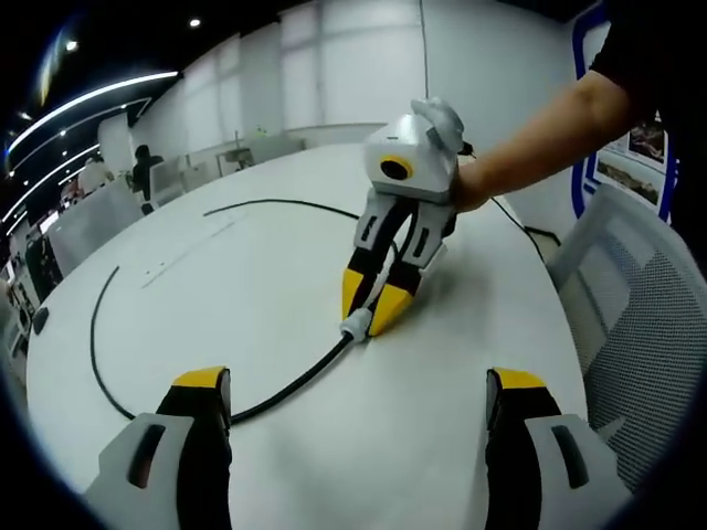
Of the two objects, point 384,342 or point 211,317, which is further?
point 211,317

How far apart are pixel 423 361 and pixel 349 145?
6.232 ft

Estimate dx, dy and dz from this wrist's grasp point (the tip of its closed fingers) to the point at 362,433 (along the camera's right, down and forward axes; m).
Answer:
(0.000, 0.054, 0.013)

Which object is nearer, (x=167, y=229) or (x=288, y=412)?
(x=288, y=412)

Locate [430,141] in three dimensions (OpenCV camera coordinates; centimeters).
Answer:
(5.0, -8.6, 13.9)

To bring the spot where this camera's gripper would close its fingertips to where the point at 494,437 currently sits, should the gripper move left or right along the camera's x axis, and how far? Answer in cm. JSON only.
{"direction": "right", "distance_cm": 4.6}

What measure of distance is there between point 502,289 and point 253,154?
1.556 meters

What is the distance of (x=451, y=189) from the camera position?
0.578 ft

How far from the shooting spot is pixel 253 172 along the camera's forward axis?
38.04 inches

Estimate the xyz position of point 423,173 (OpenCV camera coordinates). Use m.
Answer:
(0.049, -0.068, 0.157)

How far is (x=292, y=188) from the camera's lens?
632 mm

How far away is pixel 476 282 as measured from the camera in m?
0.256

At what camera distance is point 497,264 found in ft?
0.931

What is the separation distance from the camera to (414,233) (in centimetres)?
19.2

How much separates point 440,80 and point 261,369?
8.381ft

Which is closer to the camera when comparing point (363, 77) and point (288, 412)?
point (288, 412)

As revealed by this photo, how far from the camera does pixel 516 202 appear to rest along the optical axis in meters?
1.919

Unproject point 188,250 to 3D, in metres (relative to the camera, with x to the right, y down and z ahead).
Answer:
(-0.318, -0.032, 0.356)

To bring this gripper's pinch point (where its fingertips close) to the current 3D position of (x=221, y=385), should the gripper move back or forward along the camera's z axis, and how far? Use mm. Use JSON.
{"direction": "back", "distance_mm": 35}

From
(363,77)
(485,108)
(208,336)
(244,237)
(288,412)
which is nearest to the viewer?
(288,412)

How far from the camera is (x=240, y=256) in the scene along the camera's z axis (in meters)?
0.326

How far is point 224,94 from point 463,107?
3290 mm

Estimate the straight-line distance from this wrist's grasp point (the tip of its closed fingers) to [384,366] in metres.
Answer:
0.066

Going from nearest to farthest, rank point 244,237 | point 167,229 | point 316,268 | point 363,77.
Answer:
point 316,268, point 244,237, point 167,229, point 363,77

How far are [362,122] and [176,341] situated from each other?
8.429ft

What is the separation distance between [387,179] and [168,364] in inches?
10.76

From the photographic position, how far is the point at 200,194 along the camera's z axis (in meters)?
0.743
